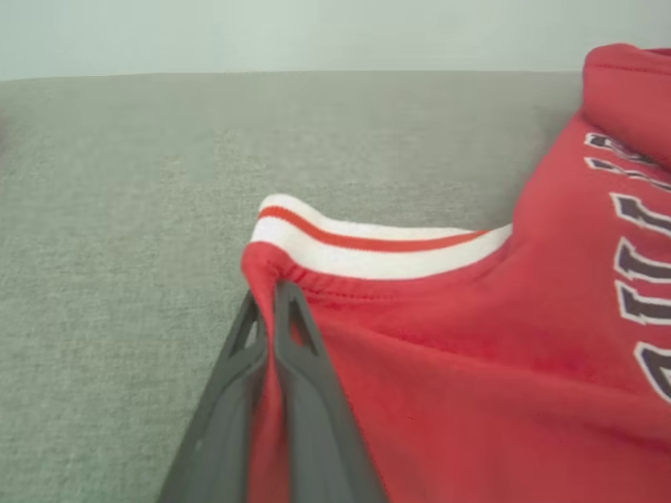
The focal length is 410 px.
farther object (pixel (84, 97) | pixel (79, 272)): Pixel (84, 97)
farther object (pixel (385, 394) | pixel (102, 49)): Pixel (102, 49)
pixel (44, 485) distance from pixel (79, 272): 3.1 in
